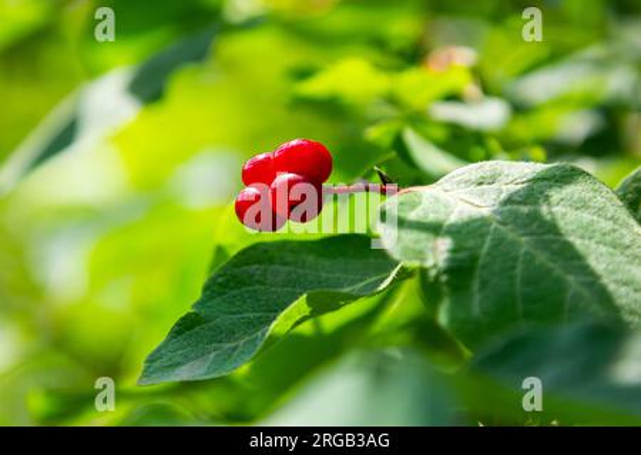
(1) Compute the norm of the vector from the red berry @ column 304, row 159 to the green leaf @ column 265, row 303. I need it in mm.
Solution: 27
